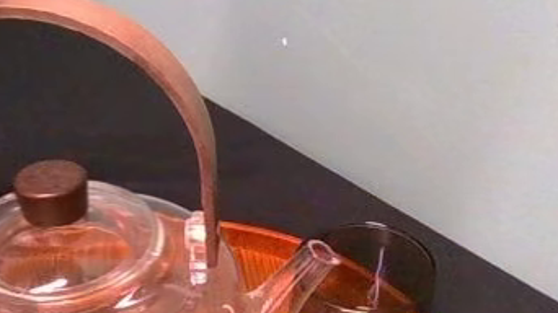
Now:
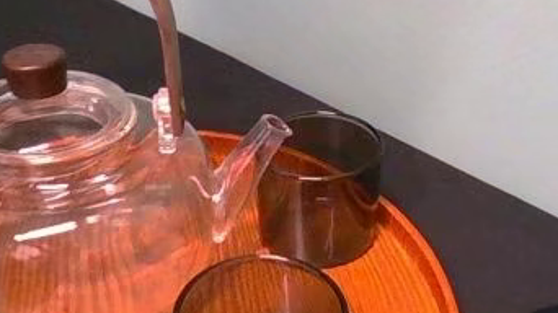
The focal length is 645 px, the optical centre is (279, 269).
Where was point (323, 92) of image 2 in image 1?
[359, 173]
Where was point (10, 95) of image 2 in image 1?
[22, 216]
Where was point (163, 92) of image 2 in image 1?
[198, 217]
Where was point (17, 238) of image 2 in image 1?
out of view
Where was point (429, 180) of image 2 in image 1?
[475, 284]
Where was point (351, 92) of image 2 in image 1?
[386, 175]
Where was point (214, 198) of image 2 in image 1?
out of view
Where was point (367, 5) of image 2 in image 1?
[410, 90]
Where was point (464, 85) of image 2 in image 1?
[516, 184]
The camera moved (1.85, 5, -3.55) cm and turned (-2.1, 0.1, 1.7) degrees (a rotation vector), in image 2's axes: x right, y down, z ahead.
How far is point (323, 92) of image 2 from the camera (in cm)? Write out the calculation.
Same point in image 1: (359, 173)
Lens distortion: small
Without the rotation = (359, 173) rotated by (2.1, -0.1, -1.7) degrees = (355, 146)
Disparity in y = 146 - 92 = 54 px
Pixels from centre = 146 - 269 = -123 px
Depth = (focal length * move down - pixels from centre * move ahead) / disparity = (645 * 5 - (-123) * (-3.55)) / 54 = (3225 - 436.65) / 54 = 2788.35 / 54 = 51.6 cm
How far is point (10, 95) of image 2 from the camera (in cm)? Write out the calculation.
Same point in image 1: (22, 216)
Lens distortion: small
Without the rotation = (22, 216) rotated by (2.1, -0.1, -1.7) degrees = (18, 200)
Disparity in y = 200 - 95 = 105 px
Pixels from centre = 200 - 269 = -69 px
Depth = (focal length * move down - pixels from centre * move ahead) / disparity = (645 * 5 - (-69) * (-3.55)) / 105 = (3225 - 244.95) / 105 = 2980.05 / 105 = 28.4 cm
